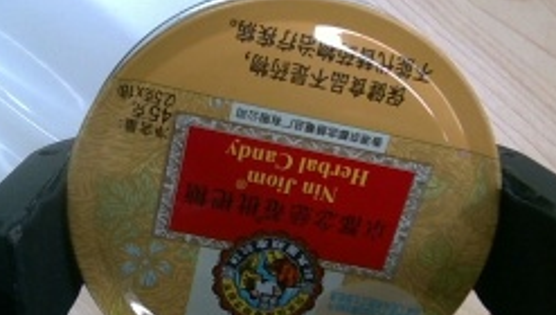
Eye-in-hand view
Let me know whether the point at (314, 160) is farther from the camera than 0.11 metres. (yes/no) no
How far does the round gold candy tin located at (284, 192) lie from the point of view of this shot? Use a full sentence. The distance from the camera to the round gold candy tin located at (284, 192) is 0.068 metres.
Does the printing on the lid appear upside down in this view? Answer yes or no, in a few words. Yes, it's upside down.
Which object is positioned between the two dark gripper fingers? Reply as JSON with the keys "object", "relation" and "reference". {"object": "round tin", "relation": "between", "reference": "dark gripper fingers"}
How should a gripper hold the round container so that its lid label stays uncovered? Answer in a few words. Grip it by opposite sides of the rim.
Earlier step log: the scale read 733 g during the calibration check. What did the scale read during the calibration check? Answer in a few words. 733 g
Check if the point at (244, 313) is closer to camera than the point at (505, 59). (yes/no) yes
